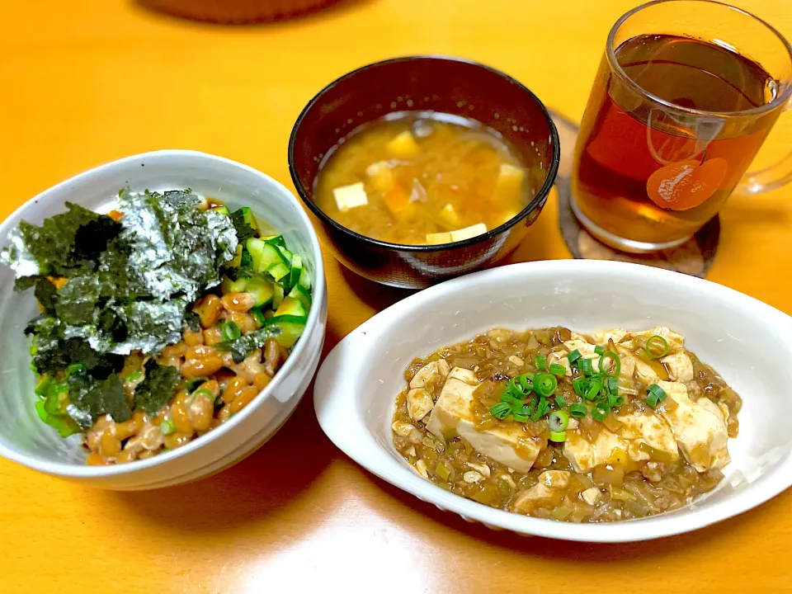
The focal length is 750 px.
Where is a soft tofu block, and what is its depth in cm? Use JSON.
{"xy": [486, 439], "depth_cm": 26.5}
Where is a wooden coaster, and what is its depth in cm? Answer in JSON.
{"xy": [593, 249], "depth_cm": 33.6}
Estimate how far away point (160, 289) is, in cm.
25.6
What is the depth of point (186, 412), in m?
0.237
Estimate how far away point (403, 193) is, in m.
0.336
